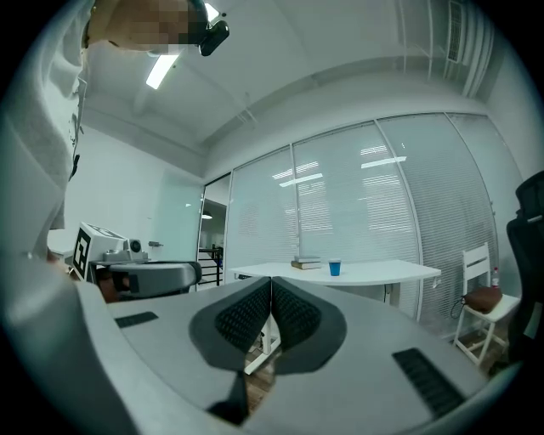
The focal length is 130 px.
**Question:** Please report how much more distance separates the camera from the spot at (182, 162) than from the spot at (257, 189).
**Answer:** Estimated 0.48 meters.

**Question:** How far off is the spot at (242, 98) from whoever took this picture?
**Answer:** The spot at (242, 98) sits about 1.77 meters away.

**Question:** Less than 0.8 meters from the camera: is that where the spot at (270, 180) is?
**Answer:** no

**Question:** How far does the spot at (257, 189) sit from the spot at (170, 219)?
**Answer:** approx 1.61 meters

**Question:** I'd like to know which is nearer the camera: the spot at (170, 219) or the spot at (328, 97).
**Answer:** The nearer one is the spot at (328, 97).

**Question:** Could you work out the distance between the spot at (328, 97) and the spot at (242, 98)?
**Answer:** Best guess: 1.41 meters.

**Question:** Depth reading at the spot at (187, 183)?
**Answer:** It's roughly 2.26 meters from the lens.

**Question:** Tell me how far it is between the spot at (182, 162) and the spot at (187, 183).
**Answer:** roughly 0.46 meters

